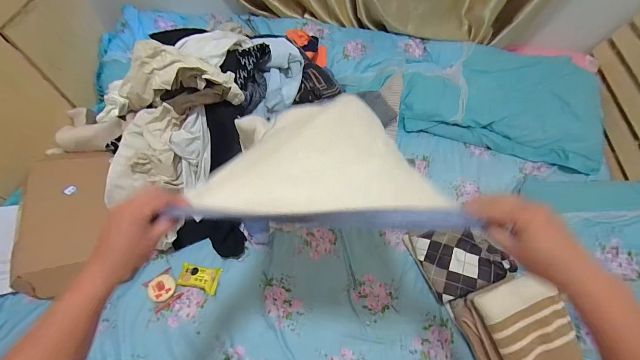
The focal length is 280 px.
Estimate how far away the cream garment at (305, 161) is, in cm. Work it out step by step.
Edges: (173, 209), (480, 225)
Physical size: about 53.6 cm
Size in pixels = sqrt((480 - 173)^2 + (225 - 209)^2) = 307 px
Distance = focal length * physical size / size in pixels = 280 * 53.6 / 307 = 48.9 cm
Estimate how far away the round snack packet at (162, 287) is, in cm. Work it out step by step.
Edges: (154, 311), (183, 293)
Physical size: about 10.2 cm
Size in pixels = sqrt((183 - 154)^2 + (311 - 293)^2) = 34 px
Distance = focal length * physical size / size in pixels = 280 * 10.2 / 34 = 84.0 cm
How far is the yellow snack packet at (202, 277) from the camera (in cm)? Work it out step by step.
Edges: (180, 271), (218, 283)
Physical size: about 11.5 cm
Size in pixels = sqrt((218 - 180)^2 + (283 - 271)^2) = 40 px
Distance = focal length * physical size / size in pixels = 280 * 11.5 / 40 = 80.5 cm
